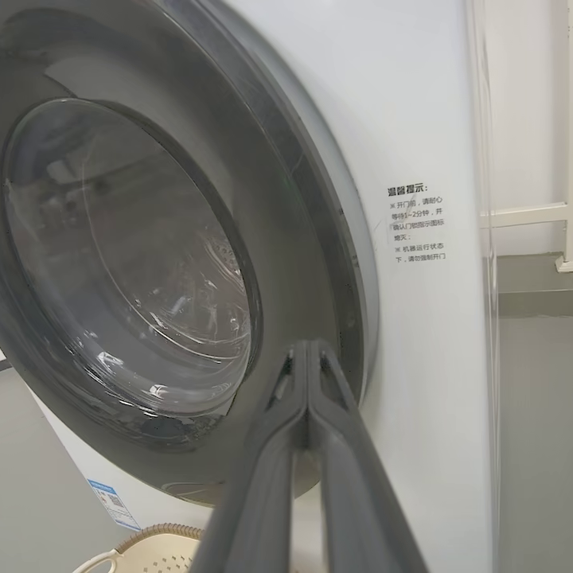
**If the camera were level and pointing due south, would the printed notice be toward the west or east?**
west

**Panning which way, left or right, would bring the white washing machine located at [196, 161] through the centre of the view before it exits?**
left

